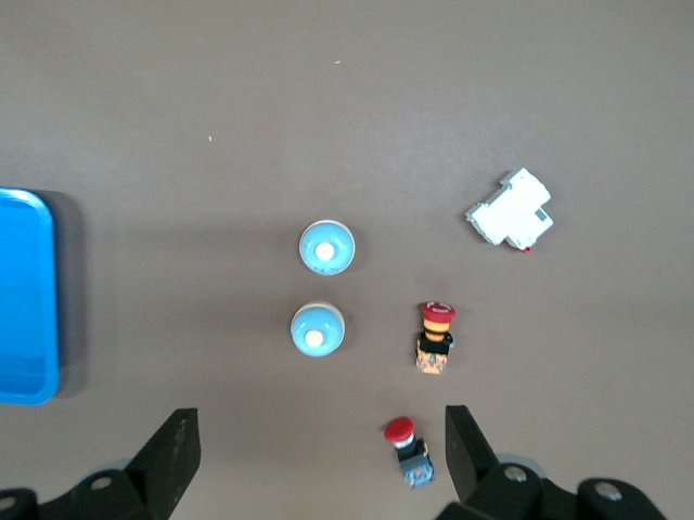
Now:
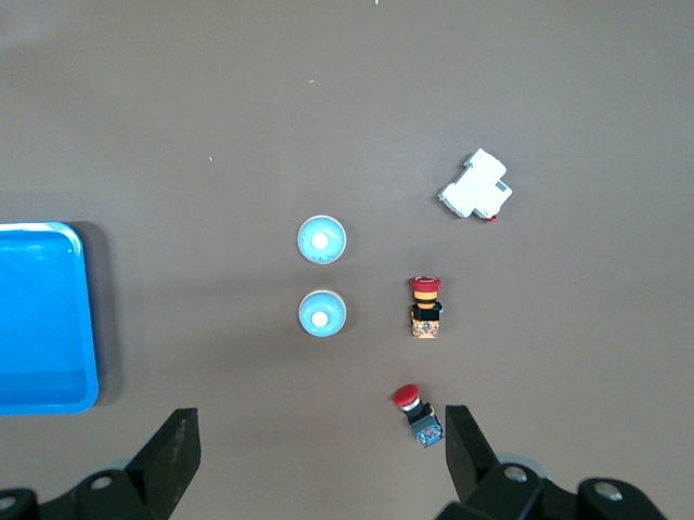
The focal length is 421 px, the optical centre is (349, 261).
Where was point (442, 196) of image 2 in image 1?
[472, 217]
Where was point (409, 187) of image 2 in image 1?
[434, 201]
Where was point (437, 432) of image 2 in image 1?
[428, 474]
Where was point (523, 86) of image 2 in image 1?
[583, 99]
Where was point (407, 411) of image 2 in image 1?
[398, 448]
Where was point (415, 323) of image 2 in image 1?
[421, 354]
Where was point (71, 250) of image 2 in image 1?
[38, 222]
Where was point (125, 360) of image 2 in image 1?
[91, 352]
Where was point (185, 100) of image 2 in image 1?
[188, 65]
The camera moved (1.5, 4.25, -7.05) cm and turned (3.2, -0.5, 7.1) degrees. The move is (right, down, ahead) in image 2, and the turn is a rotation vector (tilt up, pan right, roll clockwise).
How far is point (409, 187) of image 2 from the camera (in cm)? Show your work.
Same point in image 1: (434, 201)
Lens distortion: small
Without the rotation = (434, 201) rotated by (-3.2, 0.5, -7.1) degrees = (431, 214)
Shift in y = 214 - 187 = 27 px
Pixels from centre = 214 - 261 = -47 px
Depth = (focal length * move down - pixels from centre * move ahead) / shift = (421 * 4.25 - (-47) * (-7.05)) / 27 = (1789.25 - 331.35) / 27 = 1457.9 / 27 = 54.0 cm
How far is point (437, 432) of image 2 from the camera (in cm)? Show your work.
Same point in image 1: (428, 474)
Lens distortion: small
Without the rotation = (428, 474) rotated by (-3.2, 0.5, -7.1) degrees = (462, 493)
Shift in y = 493 - 432 = 61 px
Pixels from centre = 493 - 261 = 232 px
Depth = (focal length * move down - pixels from centre * move ahead) / shift = (421 * 4.25 - 232 * (-7.05)) / 61 = (1789.25 - (-1635.6)) / 61 = 3424.85 / 61 = 56.1 cm
